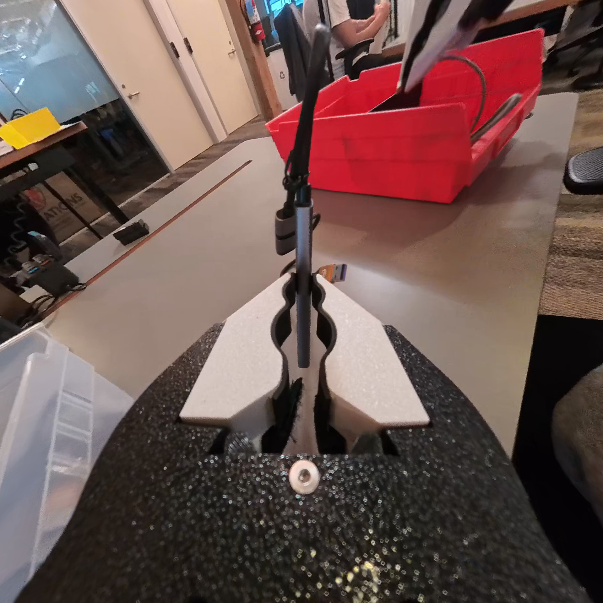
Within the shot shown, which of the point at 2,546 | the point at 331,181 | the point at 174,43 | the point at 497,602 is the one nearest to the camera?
the point at 497,602

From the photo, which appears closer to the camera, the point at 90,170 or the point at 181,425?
the point at 181,425

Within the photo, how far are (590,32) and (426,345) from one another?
3.505 metres

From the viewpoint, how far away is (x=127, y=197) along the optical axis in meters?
3.428

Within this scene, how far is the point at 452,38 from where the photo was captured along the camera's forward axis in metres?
0.239

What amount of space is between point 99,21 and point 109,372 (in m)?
4.488

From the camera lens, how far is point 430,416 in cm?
6.5

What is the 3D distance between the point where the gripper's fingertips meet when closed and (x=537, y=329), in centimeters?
30.4

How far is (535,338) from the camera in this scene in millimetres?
279

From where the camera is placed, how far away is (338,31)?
1.586m

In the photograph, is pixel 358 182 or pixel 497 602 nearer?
pixel 497 602

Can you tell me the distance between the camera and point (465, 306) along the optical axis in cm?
20.6

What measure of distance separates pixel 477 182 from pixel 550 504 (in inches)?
12.67

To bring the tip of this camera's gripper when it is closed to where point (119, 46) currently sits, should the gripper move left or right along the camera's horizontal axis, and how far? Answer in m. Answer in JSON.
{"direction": "left", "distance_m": 2.121}

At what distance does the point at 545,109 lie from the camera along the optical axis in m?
0.376

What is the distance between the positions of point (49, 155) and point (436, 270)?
5.954 ft

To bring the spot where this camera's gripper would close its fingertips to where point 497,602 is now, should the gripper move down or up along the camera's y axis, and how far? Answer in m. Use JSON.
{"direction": "down", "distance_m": 0.059}

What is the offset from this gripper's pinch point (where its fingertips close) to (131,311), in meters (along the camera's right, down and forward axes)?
(-0.232, 0.029, 0.193)

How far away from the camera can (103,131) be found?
10.004ft

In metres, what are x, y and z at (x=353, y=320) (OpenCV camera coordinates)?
(0.020, 0.007, 0.098)

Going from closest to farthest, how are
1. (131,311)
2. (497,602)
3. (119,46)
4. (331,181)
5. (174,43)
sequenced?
1. (497,602)
2. (131,311)
3. (331,181)
4. (119,46)
5. (174,43)

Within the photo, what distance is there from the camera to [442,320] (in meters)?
0.204

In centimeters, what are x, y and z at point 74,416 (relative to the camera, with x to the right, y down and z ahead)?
(-14.7, 7.5, 16.4)

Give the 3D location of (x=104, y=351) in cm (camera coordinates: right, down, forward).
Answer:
(-23.8, 6.0, 30.5)

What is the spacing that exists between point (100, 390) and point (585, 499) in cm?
37.4

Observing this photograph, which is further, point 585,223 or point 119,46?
point 119,46

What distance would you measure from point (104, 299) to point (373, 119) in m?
0.443
